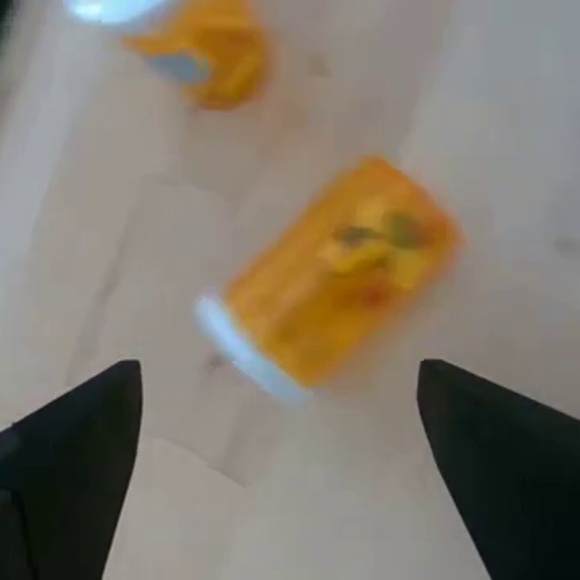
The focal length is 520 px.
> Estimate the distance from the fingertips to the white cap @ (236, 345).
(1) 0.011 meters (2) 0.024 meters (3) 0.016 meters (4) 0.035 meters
(4)
